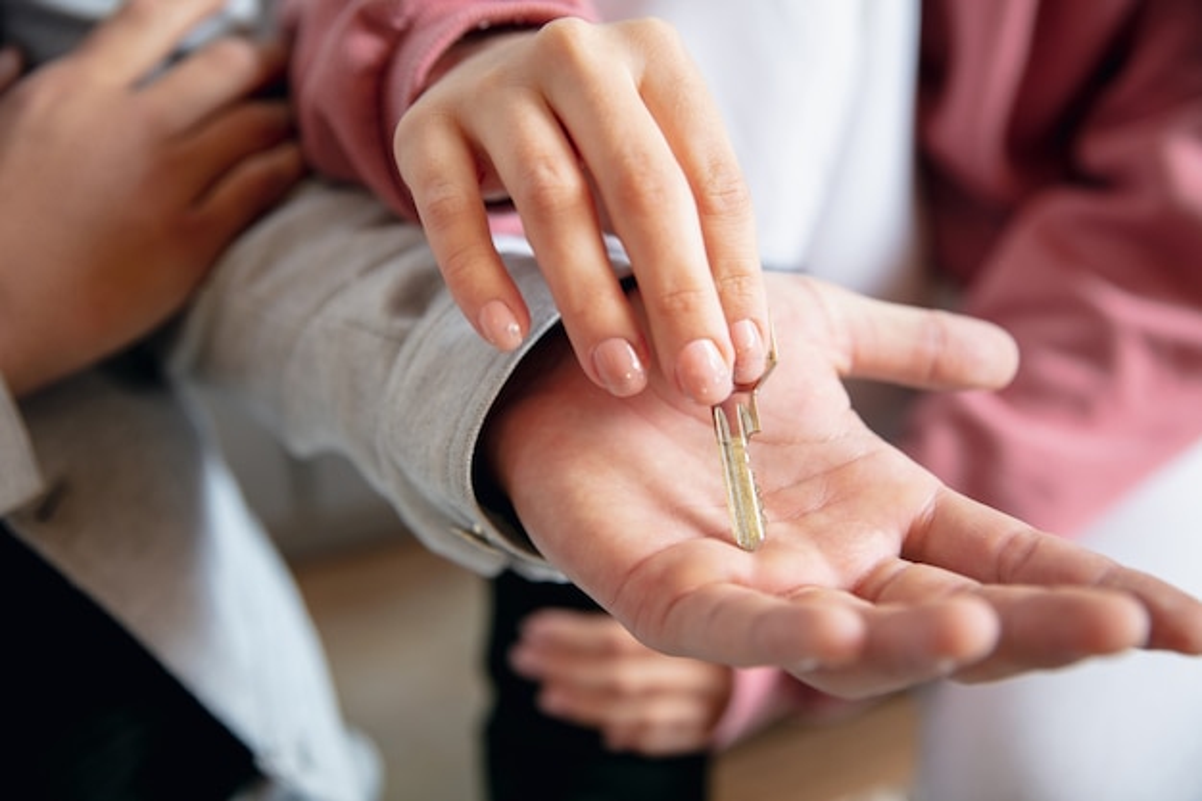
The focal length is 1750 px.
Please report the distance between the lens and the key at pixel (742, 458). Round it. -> 18 in.
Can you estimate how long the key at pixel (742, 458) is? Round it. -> 2 in.
